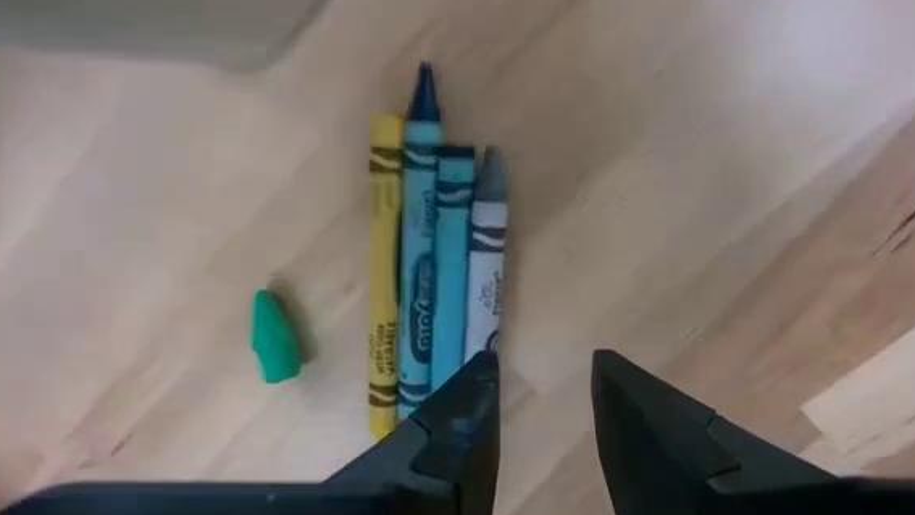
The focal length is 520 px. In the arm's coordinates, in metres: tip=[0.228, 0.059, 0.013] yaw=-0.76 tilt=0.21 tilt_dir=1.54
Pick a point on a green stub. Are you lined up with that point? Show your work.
Green stub: at (276, 336)
Spot straight below the gripper: (555, 347)
Error right in the image ≈ -0.070 m
Error up in the image ≈ 0.002 m
Image right, in the arm's axes = (cos(yaw), sin(yaw)) = (cos(-0.76), sin(-0.76)) = (0.725, -0.689)
Image up, in the arm's axes = (-sin(yaw), cos(yaw)) = (0.689, 0.725)
Move = error right × image right + error up × image up = -0.070 × (0.725, -0.689) + 0.002 × (0.689, 0.725) = (-0.049, 0.050) m
New position = tip + move = (0.228, 0.059) + (-0.049, 0.050) = (0.179, 0.109) m
Length of the move = √((-0.049)² + 0.050²) = 0.070 m
Lined up (within 0.02 m)? 0.070 ≥ 0.02, so no
